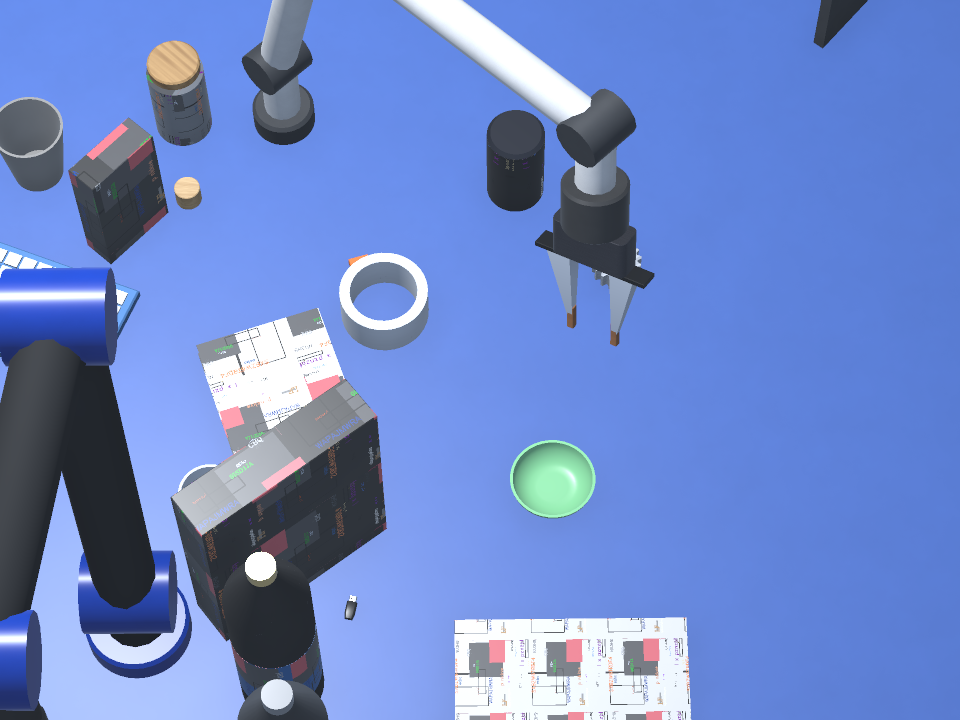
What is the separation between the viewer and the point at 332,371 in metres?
3.006

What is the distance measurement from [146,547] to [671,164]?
32.92 inches

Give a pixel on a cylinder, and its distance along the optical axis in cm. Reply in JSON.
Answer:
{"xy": [187, 193], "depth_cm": 311.0}

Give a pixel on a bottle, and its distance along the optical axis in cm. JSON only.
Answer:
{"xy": [272, 624], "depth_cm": 262.1}

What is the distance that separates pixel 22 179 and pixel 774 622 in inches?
39.49

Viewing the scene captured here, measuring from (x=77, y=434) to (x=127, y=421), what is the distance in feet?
1.802

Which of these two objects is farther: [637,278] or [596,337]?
[596,337]

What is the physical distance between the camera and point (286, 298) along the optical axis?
10.086 ft

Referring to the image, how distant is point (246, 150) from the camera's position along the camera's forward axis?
316.7 centimetres

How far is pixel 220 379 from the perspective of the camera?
3.002m

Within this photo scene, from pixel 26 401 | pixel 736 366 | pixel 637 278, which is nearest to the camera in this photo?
pixel 26 401

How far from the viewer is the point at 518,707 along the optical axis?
2.811 meters

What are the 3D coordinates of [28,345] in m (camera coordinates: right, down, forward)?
(-0.387, -0.012, 2.310)

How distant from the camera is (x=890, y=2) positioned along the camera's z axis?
3262 millimetres

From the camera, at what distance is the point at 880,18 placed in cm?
325.1

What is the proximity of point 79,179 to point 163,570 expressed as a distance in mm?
474

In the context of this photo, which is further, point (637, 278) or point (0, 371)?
point (0, 371)

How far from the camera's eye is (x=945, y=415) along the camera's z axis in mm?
3001

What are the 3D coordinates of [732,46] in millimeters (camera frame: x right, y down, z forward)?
(303, -376, 3233)
